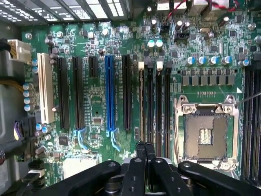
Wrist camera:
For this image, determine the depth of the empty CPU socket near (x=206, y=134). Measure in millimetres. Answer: 196
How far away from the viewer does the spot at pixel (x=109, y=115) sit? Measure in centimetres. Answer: 19.6
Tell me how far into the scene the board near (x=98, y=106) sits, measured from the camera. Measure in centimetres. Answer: 20.5
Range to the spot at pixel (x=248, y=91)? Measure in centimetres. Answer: 18.3
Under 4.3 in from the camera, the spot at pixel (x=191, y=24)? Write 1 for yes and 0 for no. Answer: 0
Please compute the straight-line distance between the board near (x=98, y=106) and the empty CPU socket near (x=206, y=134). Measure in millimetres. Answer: 139
